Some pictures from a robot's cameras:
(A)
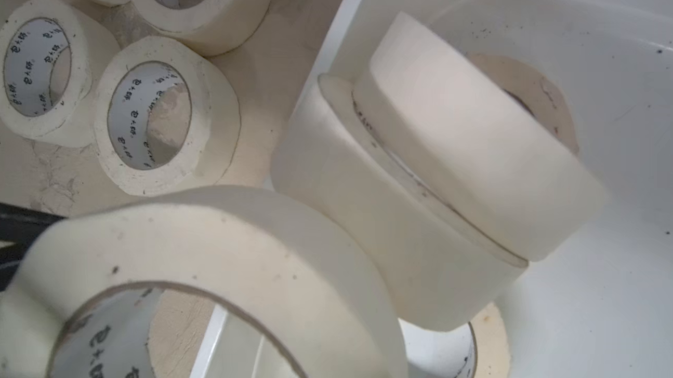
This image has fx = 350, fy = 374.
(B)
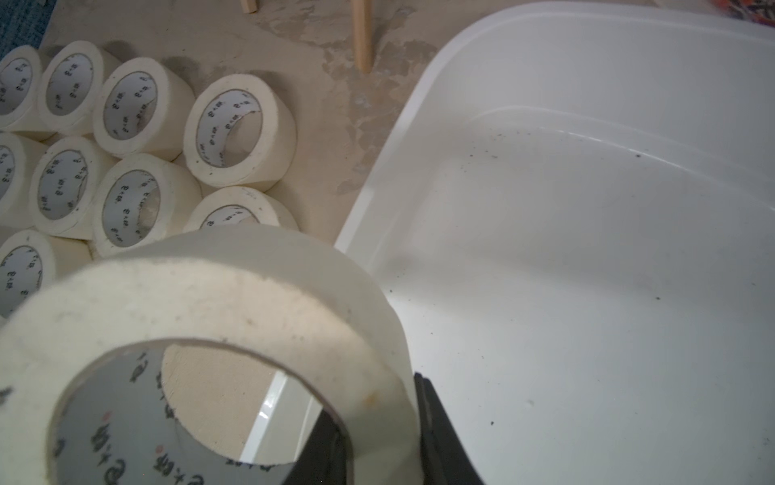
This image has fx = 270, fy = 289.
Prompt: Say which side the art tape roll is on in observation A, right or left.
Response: right

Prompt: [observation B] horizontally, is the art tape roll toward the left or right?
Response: left

